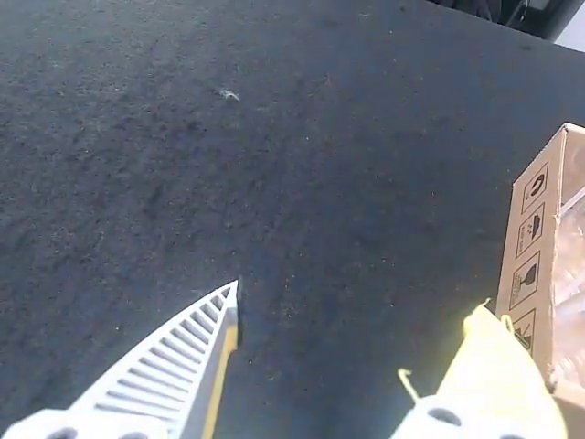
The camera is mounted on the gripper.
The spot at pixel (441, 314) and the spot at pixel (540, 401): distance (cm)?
13.5
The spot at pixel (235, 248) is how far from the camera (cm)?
21.8
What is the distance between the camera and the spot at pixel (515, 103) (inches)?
12.3
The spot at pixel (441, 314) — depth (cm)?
21.2
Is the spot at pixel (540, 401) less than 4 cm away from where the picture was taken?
no
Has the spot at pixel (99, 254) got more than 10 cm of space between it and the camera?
yes
